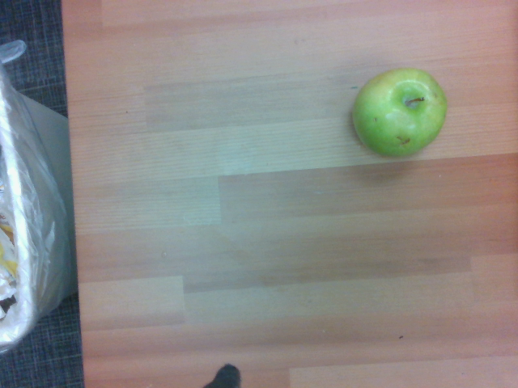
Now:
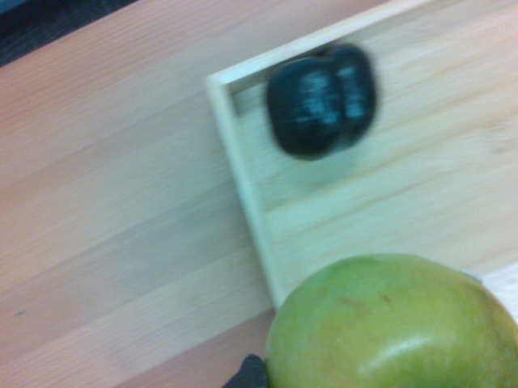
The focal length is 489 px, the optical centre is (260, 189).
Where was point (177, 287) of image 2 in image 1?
[464, 106]
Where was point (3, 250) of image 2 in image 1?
[361, 37]
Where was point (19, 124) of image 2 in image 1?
out of view
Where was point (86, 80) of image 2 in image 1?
out of view
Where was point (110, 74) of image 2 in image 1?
out of view
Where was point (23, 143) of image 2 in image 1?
out of view
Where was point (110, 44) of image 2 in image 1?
out of view
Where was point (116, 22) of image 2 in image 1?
out of view
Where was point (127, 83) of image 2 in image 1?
out of view
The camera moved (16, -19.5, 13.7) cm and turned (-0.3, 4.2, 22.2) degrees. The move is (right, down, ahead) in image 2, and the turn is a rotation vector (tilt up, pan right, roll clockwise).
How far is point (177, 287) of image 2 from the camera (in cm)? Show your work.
Match in image 1: (464, 106)
Lens distortion: small
Corrected for the turn = (464, 106) rotated by (0.3, -4.2, -22.2) degrees = (379, 43)
Parallax in y = 43 - 287 = -244 px
Pixels from centre = 43 - 189 = -146 px
Depth = (focal length · move down - pixels from centre · move ahead) / parallax = (489 · (-19.5) - (-146) · 13.7) / (-244) = (-9535.5 - (-2000.2)) / (-244) = -7535.3 / (-244) = 30.9 cm
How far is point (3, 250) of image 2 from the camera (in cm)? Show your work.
Match in image 1: (361, 37)
Lens distortion: small
Corrected for the turn = (361, 37) rotated by (0.3, -4.2, -22.2) degrees = (260, 16)
Parallax in x = 260 - 3 = 257 px
Pixels from centre = 260 - 260 = 0 px
Depth = (focal length · move right - pixels from centre · move ahead) / parallax = (489 · 16 - 0 · 13.7) / 257 = (7824 - 0) / 257 = 7824 / 257 = 30.4 cm
